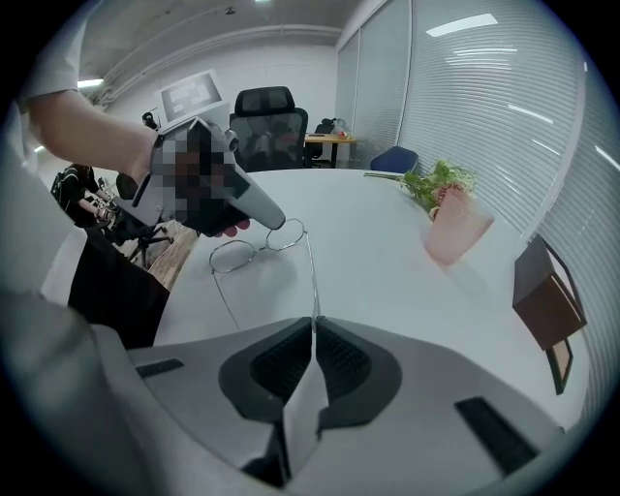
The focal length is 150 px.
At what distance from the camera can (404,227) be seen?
0.250 meters

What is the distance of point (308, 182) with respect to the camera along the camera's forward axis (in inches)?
15.20

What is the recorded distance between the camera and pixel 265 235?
0.225 meters

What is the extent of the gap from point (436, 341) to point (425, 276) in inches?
3.45

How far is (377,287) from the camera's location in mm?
162

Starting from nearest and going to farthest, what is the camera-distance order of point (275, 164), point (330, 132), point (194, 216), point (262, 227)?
point (194, 216), point (262, 227), point (275, 164), point (330, 132)

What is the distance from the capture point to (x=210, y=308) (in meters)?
0.137

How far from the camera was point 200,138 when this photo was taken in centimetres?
8.7

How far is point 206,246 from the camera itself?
8.13 inches

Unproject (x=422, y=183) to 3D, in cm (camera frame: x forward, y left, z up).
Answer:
(29.4, -26.8, 15.5)

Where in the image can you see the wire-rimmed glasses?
(254, 253)

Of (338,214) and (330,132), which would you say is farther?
(330,132)

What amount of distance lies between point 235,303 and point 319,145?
9.742 ft

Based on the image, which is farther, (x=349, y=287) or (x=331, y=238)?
(x=331, y=238)

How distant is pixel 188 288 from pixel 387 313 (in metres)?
0.242

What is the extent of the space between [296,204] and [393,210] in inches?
8.22

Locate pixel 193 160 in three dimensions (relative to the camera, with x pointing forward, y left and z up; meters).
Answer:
(0.097, 0.106, 0.076)

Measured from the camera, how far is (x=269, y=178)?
412 mm
